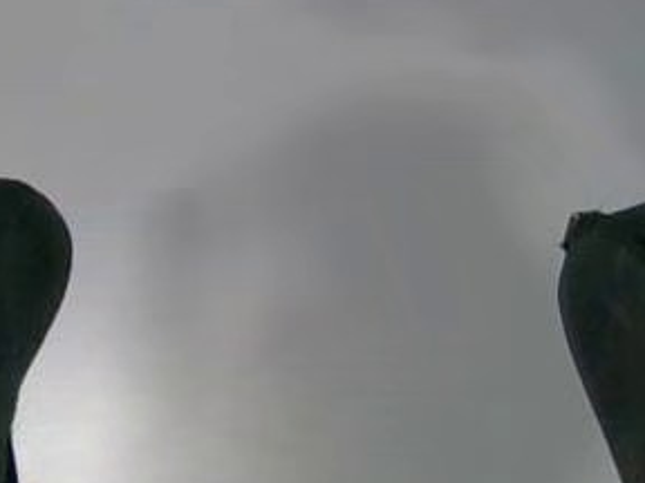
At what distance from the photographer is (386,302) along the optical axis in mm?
197

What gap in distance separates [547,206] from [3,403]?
6.13 inches

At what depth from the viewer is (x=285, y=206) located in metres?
0.21

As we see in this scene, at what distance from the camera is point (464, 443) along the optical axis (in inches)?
7.06

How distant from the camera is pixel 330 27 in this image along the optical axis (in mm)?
246

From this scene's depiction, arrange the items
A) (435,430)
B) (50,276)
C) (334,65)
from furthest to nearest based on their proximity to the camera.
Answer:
(334,65) → (435,430) → (50,276)

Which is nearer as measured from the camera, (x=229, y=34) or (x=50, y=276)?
(x=50, y=276)

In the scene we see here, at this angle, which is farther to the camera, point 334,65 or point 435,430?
point 334,65

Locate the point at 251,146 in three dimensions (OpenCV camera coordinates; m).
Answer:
(-0.018, -0.023, 0.221)

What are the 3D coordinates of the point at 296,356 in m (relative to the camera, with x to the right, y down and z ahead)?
(-0.006, 0.024, 0.190)

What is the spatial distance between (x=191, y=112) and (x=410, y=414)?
0.09m

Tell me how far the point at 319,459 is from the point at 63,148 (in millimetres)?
101

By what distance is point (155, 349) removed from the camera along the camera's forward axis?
191 mm

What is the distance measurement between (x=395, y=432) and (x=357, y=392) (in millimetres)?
11

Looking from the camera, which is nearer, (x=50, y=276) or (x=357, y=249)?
(x=50, y=276)

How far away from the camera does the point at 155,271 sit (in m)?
0.20

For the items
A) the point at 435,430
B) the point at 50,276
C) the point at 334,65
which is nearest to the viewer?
the point at 50,276

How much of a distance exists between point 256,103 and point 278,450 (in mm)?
91

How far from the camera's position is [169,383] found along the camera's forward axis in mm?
187

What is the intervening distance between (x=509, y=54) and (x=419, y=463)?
11.4cm

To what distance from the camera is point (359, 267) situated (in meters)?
0.20

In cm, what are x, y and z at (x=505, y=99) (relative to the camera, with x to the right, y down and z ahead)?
(4.5, -3.6, 23.0)

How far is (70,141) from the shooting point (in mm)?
224
